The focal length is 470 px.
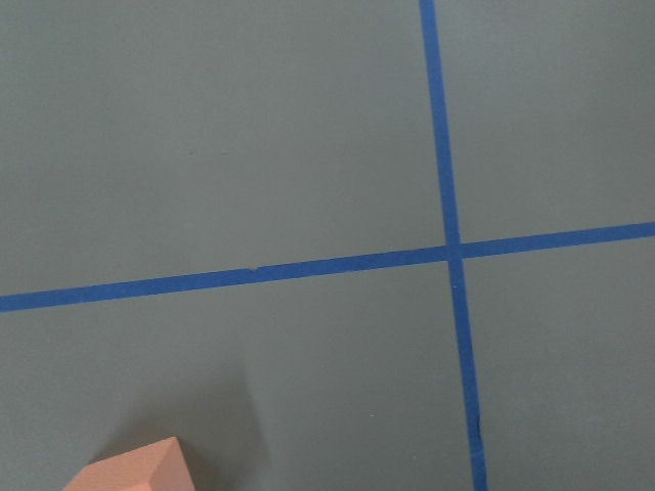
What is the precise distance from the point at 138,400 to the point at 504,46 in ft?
1.08

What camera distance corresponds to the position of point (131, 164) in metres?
0.30

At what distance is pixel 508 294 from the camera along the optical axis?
31.8cm

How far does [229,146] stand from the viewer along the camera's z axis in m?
0.30

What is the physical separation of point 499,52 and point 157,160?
0.765 ft

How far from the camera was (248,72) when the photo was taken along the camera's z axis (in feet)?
0.99

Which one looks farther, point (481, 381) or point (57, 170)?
point (481, 381)

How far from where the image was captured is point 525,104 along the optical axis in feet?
1.03

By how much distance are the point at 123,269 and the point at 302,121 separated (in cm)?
14.7

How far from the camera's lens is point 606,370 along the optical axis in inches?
12.78

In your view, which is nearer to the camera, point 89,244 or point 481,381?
point 89,244

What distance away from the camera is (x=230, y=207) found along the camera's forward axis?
0.992 feet

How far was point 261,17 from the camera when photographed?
0.987 feet

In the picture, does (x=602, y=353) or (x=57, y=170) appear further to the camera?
(x=602, y=353)

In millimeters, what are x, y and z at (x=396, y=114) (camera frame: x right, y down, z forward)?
(45, -87, 309)

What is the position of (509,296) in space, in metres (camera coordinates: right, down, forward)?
(0.122, 0.033, 0.318)

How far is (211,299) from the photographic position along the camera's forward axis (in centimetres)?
30.3

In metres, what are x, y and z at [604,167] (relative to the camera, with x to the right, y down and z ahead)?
(0.187, -0.054, 0.321)

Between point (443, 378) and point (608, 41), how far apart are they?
0.25 meters

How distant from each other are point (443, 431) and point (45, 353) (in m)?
0.26

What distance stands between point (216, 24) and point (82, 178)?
0.420ft
